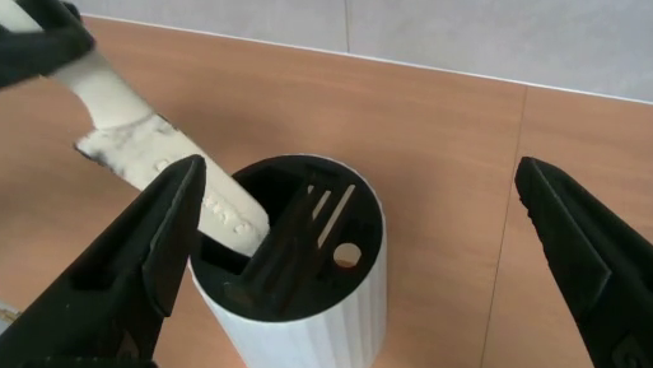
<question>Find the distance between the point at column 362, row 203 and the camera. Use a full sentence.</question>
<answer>From the lens, the point at column 362, row 203 is about 31.4 cm away.</answer>
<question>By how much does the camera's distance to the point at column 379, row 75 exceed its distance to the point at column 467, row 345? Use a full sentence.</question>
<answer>Depth-wise, the point at column 379, row 75 exceeds the point at column 467, row 345 by 28.9 cm.</answer>
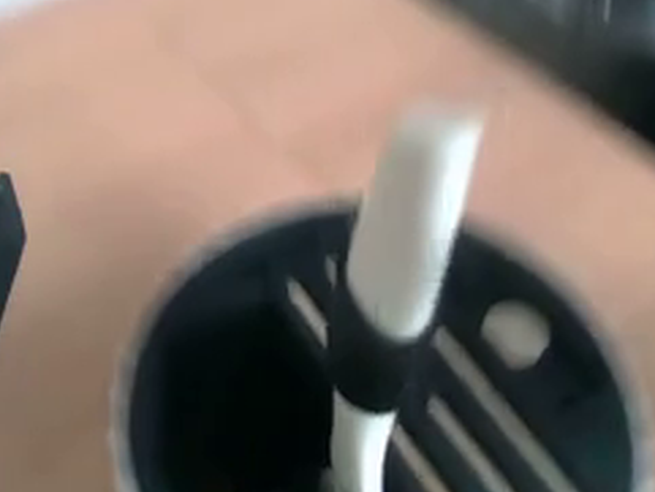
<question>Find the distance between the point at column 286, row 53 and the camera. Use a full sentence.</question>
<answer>From the lens, the point at column 286, row 53 is about 66.7 cm away.</answer>
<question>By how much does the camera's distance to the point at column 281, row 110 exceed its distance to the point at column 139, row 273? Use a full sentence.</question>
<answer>Depth-wise, the point at column 281, row 110 exceeds the point at column 139, row 273 by 11.2 cm.</answer>
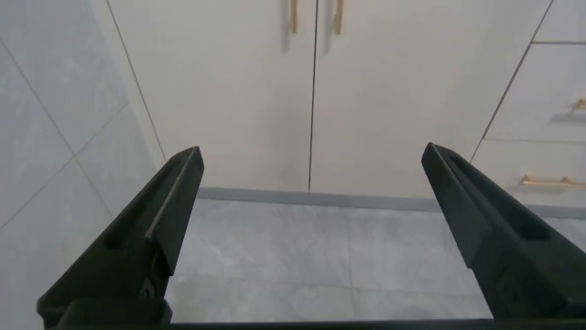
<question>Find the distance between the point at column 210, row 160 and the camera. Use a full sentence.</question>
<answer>From the lens, the point at column 210, row 160 is about 83.7 cm away.</answer>
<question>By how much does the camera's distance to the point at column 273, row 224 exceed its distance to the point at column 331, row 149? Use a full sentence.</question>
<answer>Depth-wise, the point at column 273, row 224 exceeds the point at column 331, row 149 by 17.7 cm.</answer>
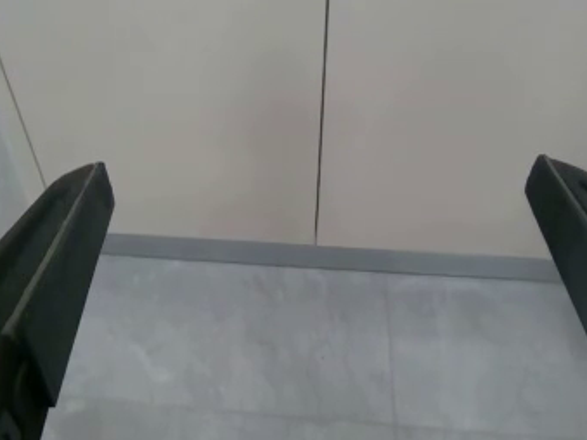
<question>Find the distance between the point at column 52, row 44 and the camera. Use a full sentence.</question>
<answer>From the lens, the point at column 52, row 44 is about 66.9 cm away.</answer>
